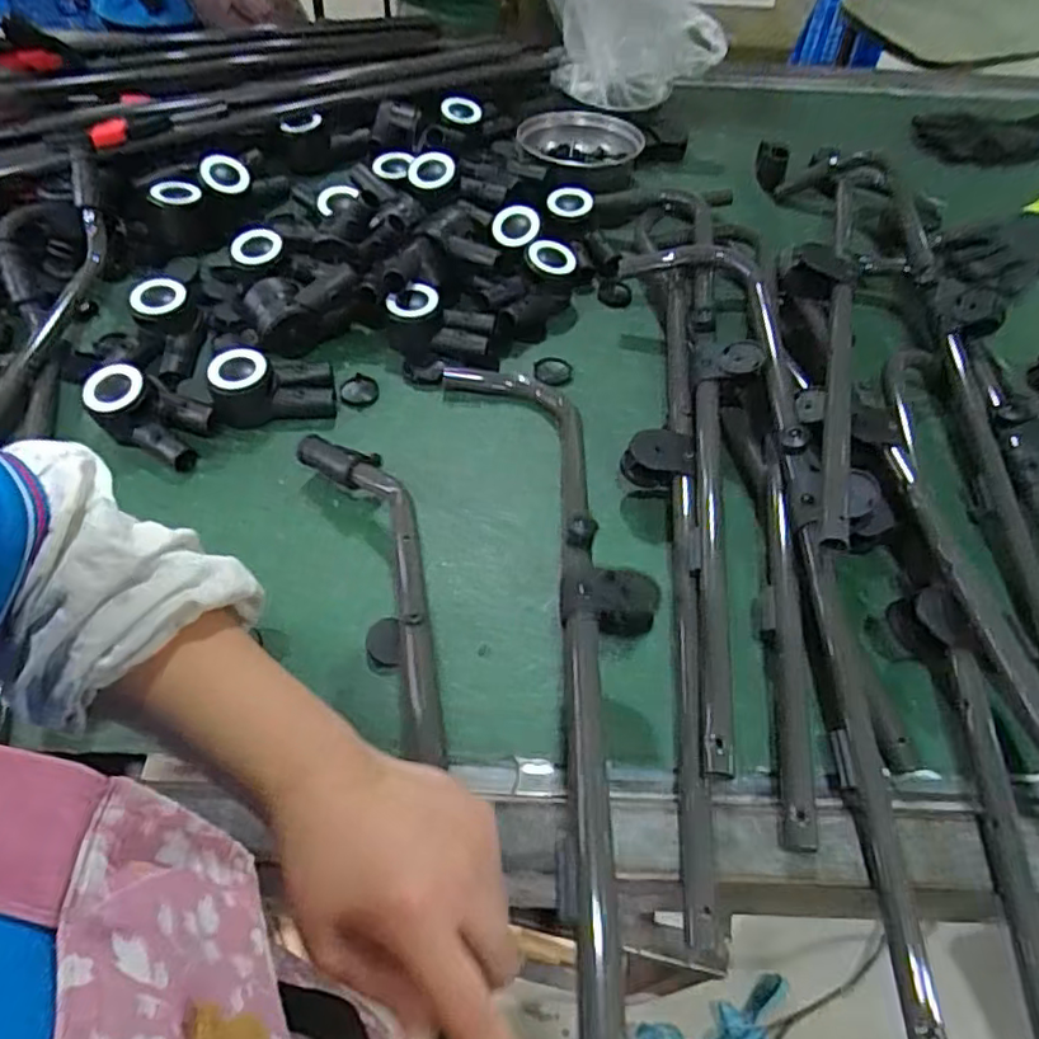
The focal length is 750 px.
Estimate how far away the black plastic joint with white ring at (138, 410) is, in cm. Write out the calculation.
Opposite edges: (81, 393), (198, 456)
Actual size ≈ 11.2 cm
Size in the image = √((198 - 81)² + (456 - 393)²) = 133 px
Distance from the camera = focal length × actual size / size in the image = 750 × 11.2 / 133 = 63.2 cm
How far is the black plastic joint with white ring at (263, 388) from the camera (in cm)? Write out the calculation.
Opposite edges: (208, 393), (333, 377)
Actual size ≈ 11.1 cm
Size in the image = √((333 - 208)² + (393 - 377)²) = 126 px
Distance from the camera = focal length × actual size / size in the image = 750 × 11.1 / 126 = 66.1 cm
